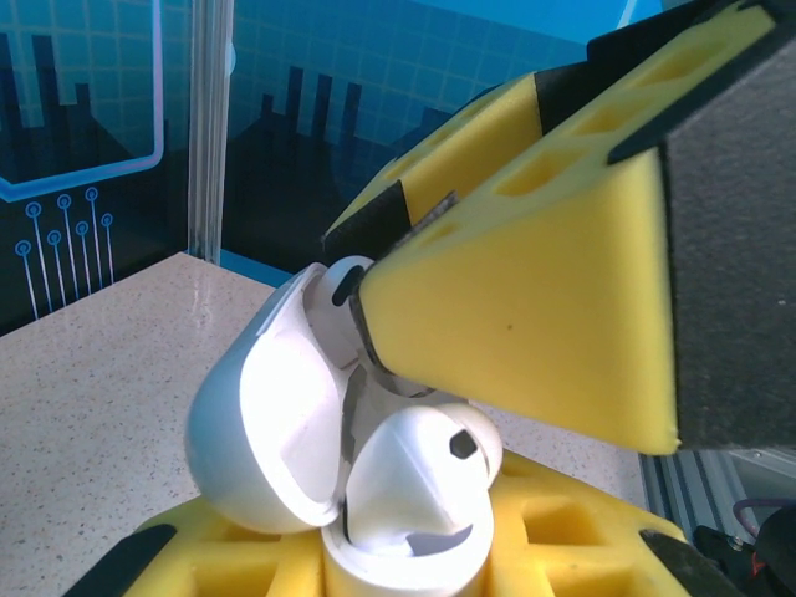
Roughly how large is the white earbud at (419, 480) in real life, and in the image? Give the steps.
Physical size ≈ 1.9 cm
Endpoints: (348, 480), (490, 480)
Size in the image = 490 − 348 = 142 px
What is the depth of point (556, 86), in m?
0.106
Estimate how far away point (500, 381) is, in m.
0.060
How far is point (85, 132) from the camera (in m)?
0.542
